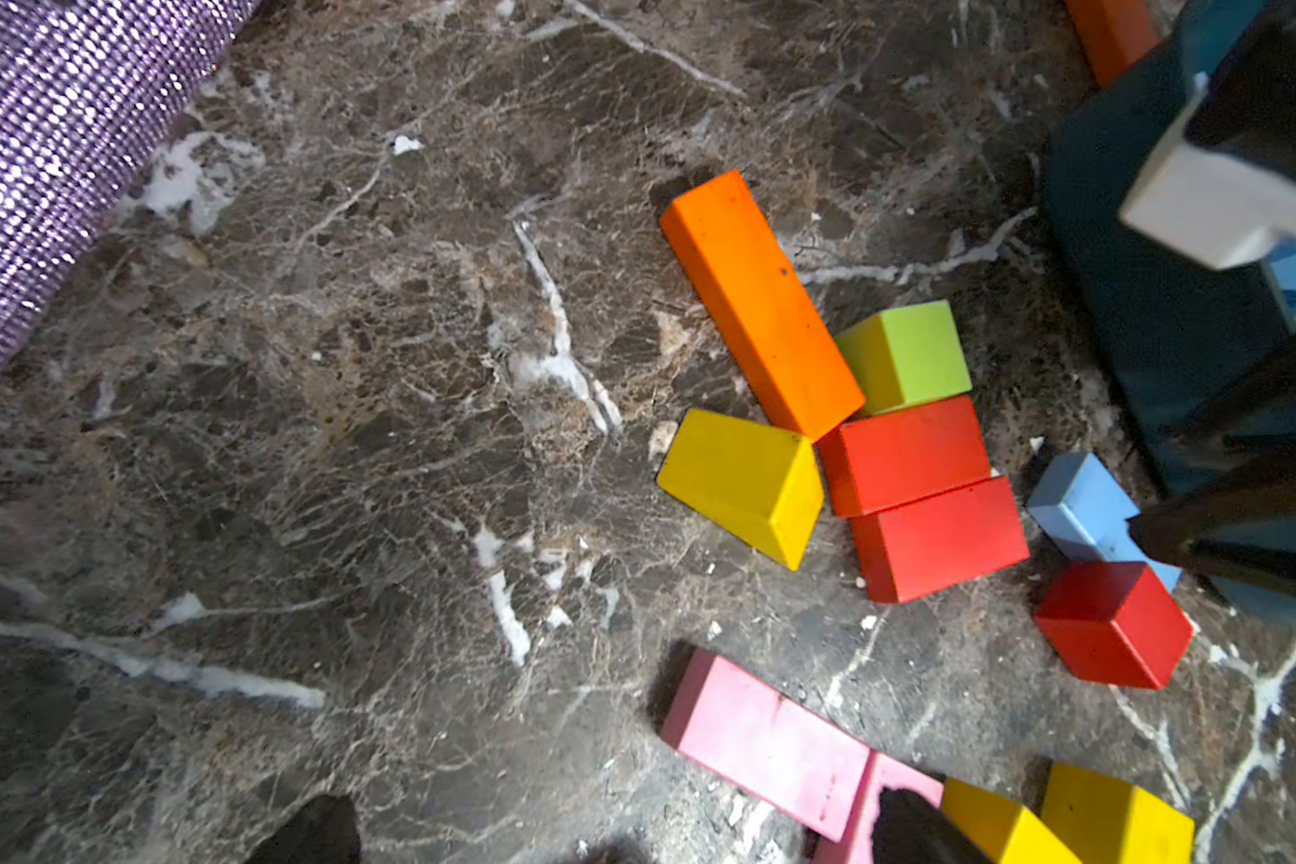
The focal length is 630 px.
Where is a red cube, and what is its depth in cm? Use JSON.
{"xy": [1113, 621], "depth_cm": 21.1}
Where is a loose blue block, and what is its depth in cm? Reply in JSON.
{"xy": [1078, 507], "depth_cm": 23.2}
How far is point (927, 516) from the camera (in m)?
0.213
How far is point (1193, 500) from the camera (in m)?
0.165
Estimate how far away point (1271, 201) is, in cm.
12.4
